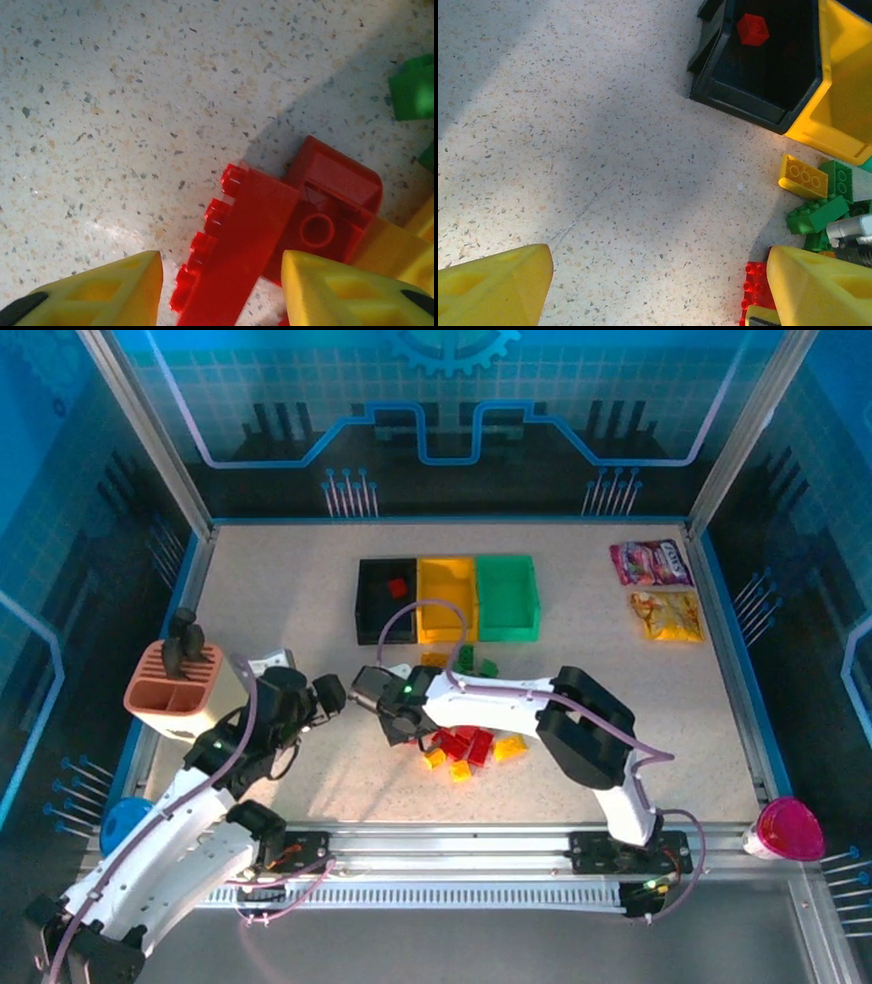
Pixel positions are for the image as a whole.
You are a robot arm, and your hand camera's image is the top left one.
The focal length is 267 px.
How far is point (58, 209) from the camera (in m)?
0.12
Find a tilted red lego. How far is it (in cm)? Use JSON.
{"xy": [237, 225], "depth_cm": 8.8}
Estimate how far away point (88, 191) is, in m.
0.12
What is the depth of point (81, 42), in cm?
10.9
